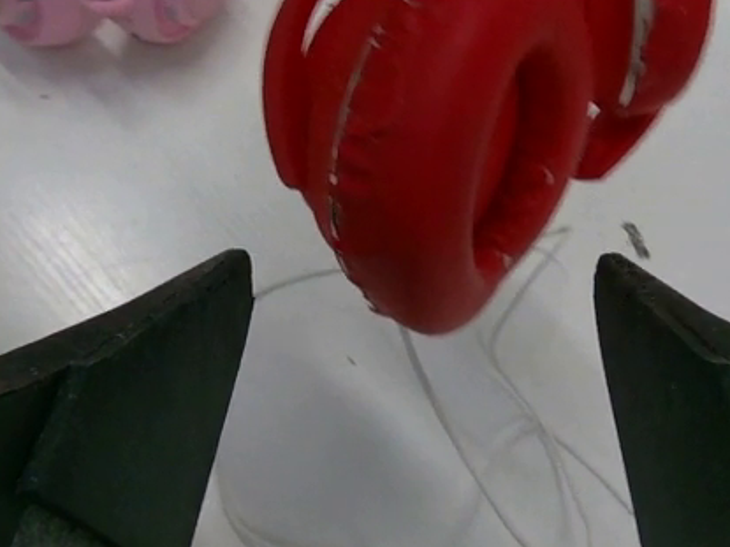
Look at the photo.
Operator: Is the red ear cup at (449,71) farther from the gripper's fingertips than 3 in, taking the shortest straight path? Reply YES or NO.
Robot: NO
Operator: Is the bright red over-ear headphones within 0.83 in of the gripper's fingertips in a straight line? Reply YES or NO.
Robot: NO
